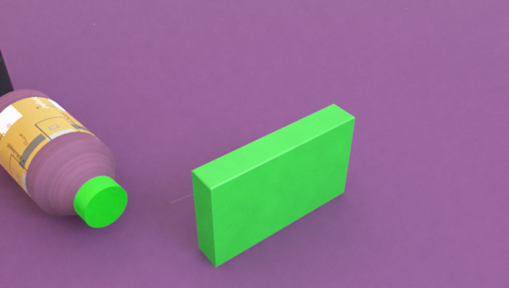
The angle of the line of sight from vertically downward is 51°.
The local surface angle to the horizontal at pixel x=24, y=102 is 3°.
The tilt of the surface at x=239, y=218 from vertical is 0°.
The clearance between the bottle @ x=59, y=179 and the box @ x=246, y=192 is 4.9 centimeters.
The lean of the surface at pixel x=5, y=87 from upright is 0°.
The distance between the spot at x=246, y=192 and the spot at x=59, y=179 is 11.8 centimeters.
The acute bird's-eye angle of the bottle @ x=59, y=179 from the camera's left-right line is 46°.
